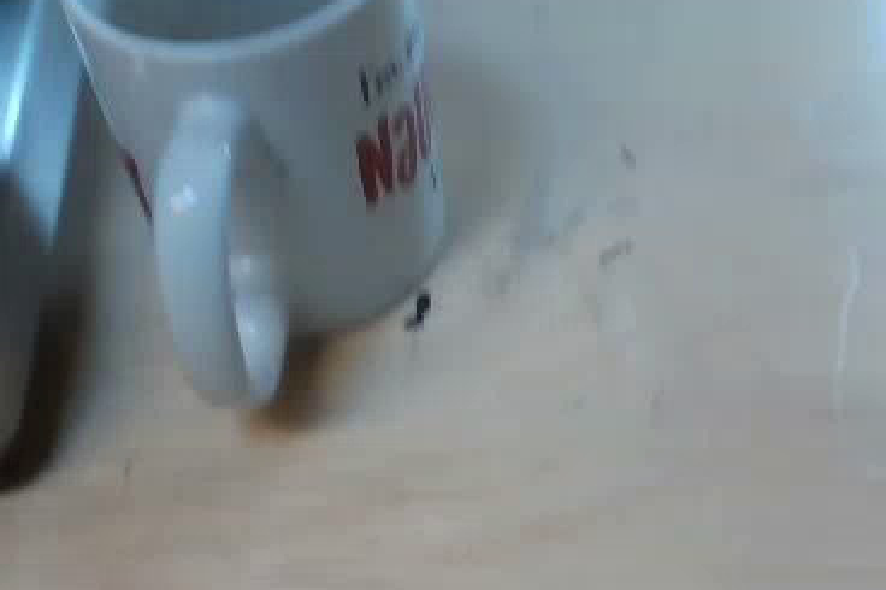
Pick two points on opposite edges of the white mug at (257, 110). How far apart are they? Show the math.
Real size ≈ 7.5 cm
Opposite edges: (124, 155), (421, 56)
Size in the image = √((421 − 124)² + (155 − 56)²) = 313 px
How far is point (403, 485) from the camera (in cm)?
36.5
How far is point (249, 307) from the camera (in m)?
0.370
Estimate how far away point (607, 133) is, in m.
0.429
